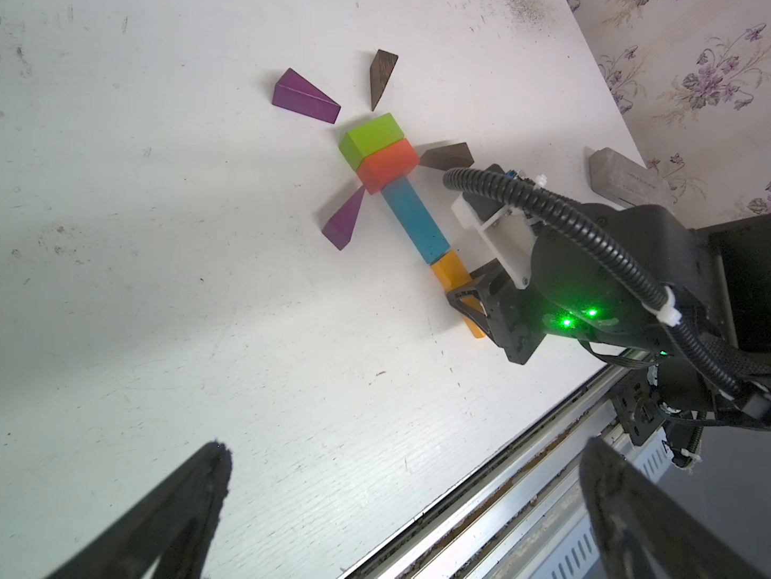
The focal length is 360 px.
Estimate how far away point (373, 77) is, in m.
0.415
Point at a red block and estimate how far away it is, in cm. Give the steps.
Position in the image: (392, 162)
Endpoints: (362, 181), (414, 149)
Apparent size = √((414 − 362)² + (181 − 149)²) = 61 px
True size ≈ 6.5 cm
Depth = focal length × true size / apparent size = 360 × 6.5 / 61 = 38.4 cm
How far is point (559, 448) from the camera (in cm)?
39.8
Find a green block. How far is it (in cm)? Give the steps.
Position in the image: (378, 134)
Endpoints: (344, 156), (395, 121)
Apparent size = √((395 − 344)² + (156 − 121)²) = 62 px
True size ≈ 6.6 cm
Depth = focal length × true size / apparent size = 360 × 6.6 / 62 = 38.3 cm
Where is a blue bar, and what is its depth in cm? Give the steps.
Position in the image: (399, 193)
Endpoints: (391, 182), (440, 257)
Apparent size = √((440 − 391)² + (257 − 182)²) = 90 px
True size ≈ 9.1 cm
Depth = focal length × true size / apparent size = 360 × 9.1 / 90 = 36.4 cm
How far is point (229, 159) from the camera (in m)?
0.325
